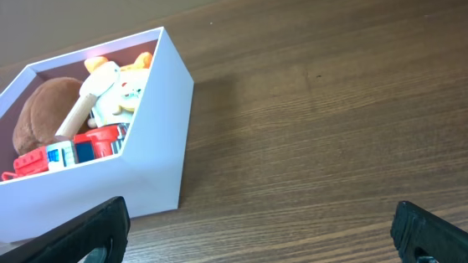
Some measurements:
- Determine whether the brown plush is positioned to the right of the gripper in the frame. Reply YES or NO.
- NO
